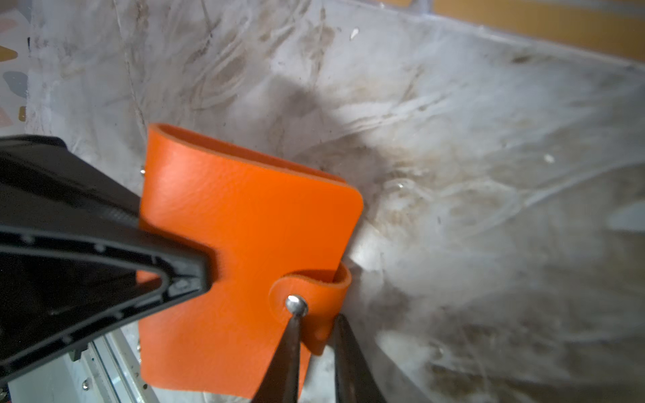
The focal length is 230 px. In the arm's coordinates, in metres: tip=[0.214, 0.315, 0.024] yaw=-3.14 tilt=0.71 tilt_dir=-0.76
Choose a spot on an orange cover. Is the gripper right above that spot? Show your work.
Orange cover: pixel (269, 213)
Going straight down, the gripper lands at: (316, 328)
Error right in the picture ≈ -0.005 m
Error up in the picture ≈ 0.046 m
Picture right, in the arm's axes = (cos(yaw), sin(yaw)) = (cos(-3.14), sin(-3.14)) = (-1.000, -0.002)
Picture up, in the arm's axes = (-sin(yaw), cos(yaw)) = (0.002, -1.000)
Move = error right × picture right + error up × picture up = -0.005 × (-1.000, -0.002) + 0.046 × (0.002, -1.000) = (0.005, -0.046) m
Target = tip + move = (0.214, 0.315) + (0.005, -0.046) = (0.219, 0.269) m
Length of the move = √(0.005² + (-0.046)²) = 0.046 m
Lined up (within 0.02 m)? 0.046 ≥ 0.02, so no
